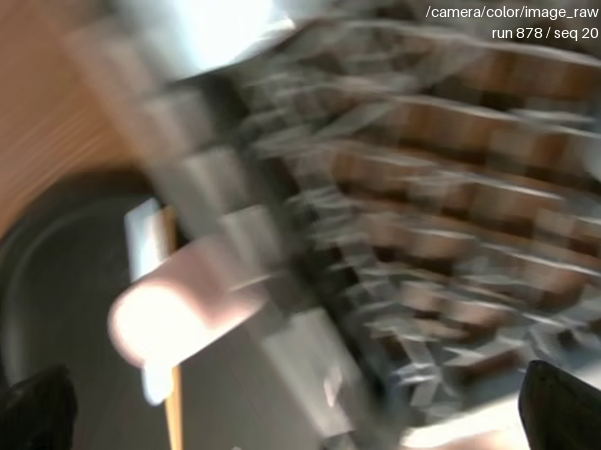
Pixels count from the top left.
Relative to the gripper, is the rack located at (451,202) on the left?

no

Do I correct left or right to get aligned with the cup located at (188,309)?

left

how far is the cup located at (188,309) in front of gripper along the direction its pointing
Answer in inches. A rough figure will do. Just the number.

6

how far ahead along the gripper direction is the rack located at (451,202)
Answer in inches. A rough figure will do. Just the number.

8

